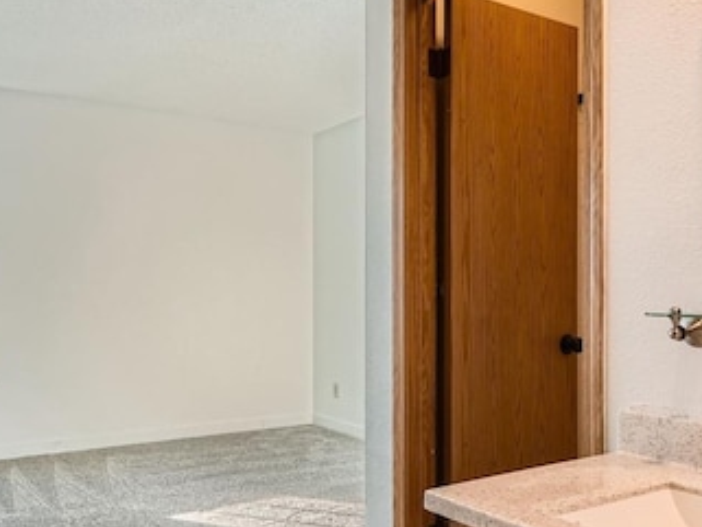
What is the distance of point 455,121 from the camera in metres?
2.21

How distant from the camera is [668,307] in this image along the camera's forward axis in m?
1.44

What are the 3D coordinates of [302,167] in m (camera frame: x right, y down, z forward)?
(-0.42, -0.81, 5.95)

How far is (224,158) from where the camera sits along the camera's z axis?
18.1ft

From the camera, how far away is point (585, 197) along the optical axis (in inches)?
63.1

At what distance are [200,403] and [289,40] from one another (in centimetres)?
289

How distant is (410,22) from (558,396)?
4.31ft

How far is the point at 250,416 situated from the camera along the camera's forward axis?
220 inches

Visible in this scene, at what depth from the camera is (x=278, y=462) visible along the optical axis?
14.9 ft

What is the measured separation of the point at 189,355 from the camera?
530cm

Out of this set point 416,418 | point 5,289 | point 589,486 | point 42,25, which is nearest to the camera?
point 589,486

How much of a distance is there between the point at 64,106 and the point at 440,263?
361cm

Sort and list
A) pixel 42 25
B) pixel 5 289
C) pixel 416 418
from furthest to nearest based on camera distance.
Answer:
pixel 5 289 → pixel 42 25 → pixel 416 418

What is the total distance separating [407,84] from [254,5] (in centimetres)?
140

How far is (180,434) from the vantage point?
5.21m

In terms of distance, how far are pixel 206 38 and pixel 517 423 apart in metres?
2.57

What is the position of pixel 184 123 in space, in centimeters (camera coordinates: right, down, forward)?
(-128, -107, 534)

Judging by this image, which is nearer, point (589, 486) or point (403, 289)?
point (589, 486)

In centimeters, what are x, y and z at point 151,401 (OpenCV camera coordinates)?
(-150, 103, 511)

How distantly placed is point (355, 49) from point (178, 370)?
2740mm

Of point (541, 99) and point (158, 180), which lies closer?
point (541, 99)

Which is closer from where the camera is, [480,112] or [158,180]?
[480,112]

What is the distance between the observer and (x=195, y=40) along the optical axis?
374 centimetres
